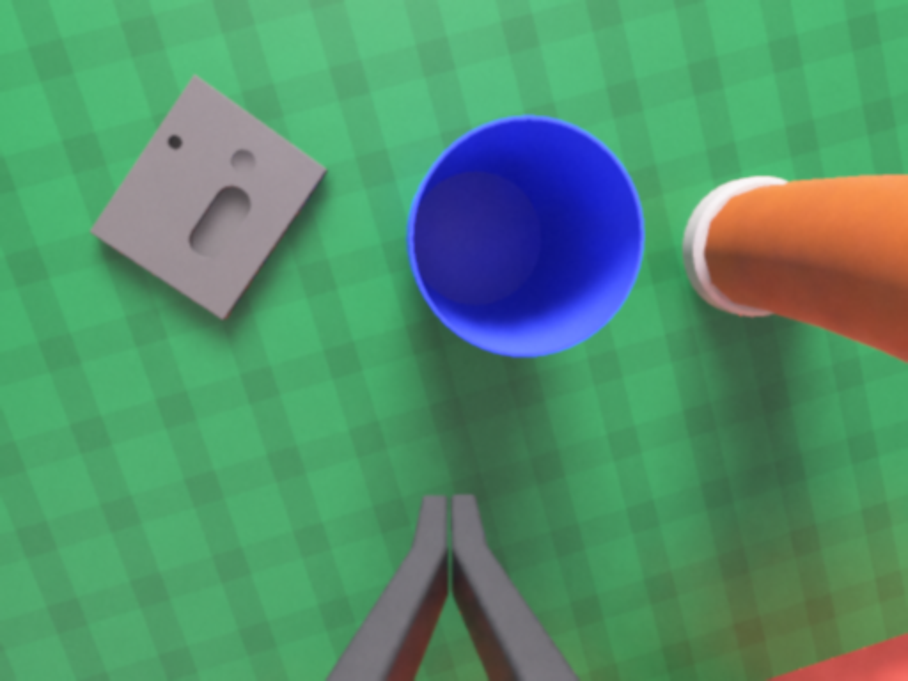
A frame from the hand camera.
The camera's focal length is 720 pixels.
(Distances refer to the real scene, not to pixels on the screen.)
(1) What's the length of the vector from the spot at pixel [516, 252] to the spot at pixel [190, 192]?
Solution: Roughly 204 millimeters
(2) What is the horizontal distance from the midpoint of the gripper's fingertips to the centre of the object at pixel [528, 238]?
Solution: Roughly 83 millimeters
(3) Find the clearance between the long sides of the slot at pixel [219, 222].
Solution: Roughly 22 millimeters
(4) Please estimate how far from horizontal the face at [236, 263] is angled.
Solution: Roughly 0 deg
